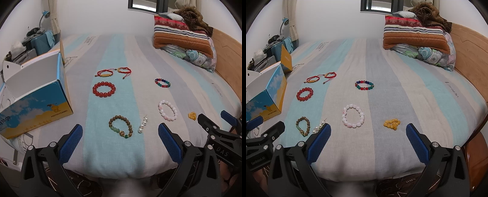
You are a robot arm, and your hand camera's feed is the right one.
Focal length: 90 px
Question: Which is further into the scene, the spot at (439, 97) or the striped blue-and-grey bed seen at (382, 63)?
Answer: The striped blue-and-grey bed seen at (382, 63).

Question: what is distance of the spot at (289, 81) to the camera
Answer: 14.4 inches.

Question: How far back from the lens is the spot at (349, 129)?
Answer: 8.9 inches.

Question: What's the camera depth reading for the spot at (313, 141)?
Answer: 2.7 inches.

